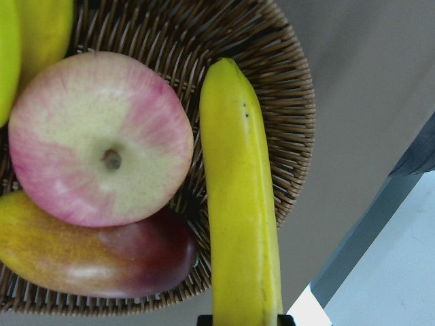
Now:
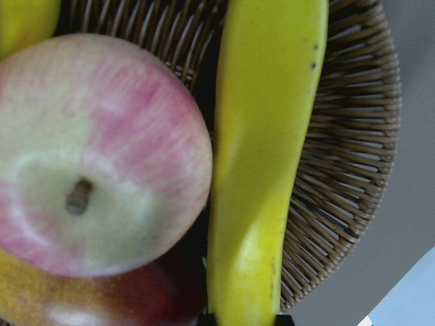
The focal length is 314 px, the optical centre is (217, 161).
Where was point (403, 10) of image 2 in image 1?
[319, 26]
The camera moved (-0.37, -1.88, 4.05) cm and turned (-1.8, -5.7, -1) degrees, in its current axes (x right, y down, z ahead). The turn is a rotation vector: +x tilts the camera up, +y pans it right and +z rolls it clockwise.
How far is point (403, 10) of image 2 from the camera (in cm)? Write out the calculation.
Match in image 1: (319, 26)
Lens distortion: small
Corrected for the turn = (319, 26) rotated by (1.8, 5.7, 1) degrees = (359, 11)
Shift in x = 359 − 403 = -44 px
Pixels from centre = 359 − 217 = 142 px
Depth = (focal length × move right − pixels from centre × move ahead) / shift = (314 × (-0.37) − 142 × 4.05) / (-44) = (-116.18 − 575.1) / (-44) = -691.28 / (-44) = 15.7 cm
